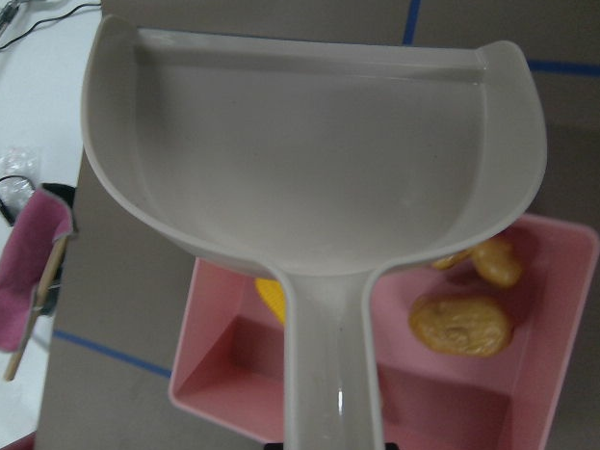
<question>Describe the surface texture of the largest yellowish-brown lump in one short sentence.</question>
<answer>It looks lumpy and slightly shiny.</answer>
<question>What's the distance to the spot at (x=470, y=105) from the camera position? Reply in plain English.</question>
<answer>249mm, roughly.</answer>
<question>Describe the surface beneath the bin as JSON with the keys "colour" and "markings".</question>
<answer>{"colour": "grey-brown", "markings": "blue lines"}</answer>
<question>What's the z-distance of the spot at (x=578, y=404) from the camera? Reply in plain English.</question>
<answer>Close to 409mm.</answer>
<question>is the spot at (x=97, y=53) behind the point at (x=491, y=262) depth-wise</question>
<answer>Nope.</answer>
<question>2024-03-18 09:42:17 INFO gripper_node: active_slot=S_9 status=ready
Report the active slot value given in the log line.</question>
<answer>S_9</answer>
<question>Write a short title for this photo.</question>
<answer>Scoop over a pink bin</answer>
